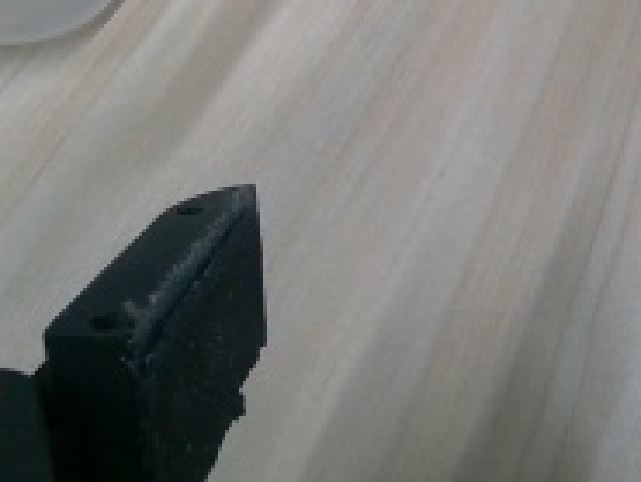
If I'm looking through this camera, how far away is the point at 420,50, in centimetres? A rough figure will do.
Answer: 16 cm
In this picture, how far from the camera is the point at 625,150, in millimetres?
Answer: 153 mm
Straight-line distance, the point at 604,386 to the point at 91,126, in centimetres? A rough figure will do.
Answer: 11 cm
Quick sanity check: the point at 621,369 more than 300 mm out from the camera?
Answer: nope
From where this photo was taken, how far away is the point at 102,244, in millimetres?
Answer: 153 mm
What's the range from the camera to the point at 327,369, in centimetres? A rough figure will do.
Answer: 14 cm
